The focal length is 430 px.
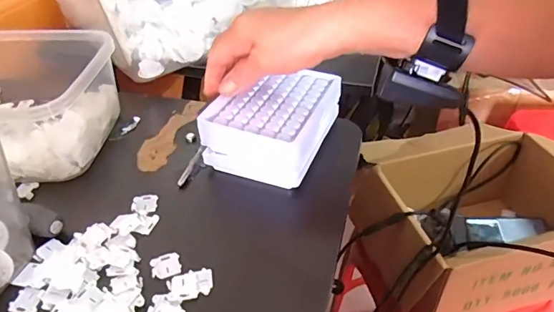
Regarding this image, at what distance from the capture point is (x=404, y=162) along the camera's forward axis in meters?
0.686

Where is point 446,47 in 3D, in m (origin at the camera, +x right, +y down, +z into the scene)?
(0.132, -0.084, 0.337)

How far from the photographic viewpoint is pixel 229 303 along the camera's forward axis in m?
0.308

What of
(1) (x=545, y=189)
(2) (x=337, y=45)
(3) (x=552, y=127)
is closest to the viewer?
(2) (x=337, y=45)

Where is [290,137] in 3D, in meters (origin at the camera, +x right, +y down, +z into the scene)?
(0.012, -0.016, 0.377)

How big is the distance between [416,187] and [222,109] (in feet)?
1.426

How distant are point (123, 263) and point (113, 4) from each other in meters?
0.390

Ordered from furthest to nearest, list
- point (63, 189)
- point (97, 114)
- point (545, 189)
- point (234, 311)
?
1. point (545, 189)
2. point (97, 114)
3. point (63, 189)
4. point (234, 311)

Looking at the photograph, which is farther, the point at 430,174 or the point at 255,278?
the point at 430,174

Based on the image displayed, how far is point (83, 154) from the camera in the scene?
0.415 meters

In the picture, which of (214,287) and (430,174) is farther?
(430,174)

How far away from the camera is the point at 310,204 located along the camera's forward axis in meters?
0.387

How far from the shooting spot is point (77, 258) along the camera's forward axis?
336 mm

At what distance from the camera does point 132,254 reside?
340 mm

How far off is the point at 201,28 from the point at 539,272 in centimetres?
55.2

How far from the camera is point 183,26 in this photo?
565 mm

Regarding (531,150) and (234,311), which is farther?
(531,150)

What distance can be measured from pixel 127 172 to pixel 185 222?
9.5 centimetres

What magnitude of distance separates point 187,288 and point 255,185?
12.2 cm

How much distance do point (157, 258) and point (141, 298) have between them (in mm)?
37

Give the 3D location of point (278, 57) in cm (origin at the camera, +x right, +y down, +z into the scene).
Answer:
(0.1, -8.1, 35.8)

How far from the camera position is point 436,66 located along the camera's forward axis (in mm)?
362

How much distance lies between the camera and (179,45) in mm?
558
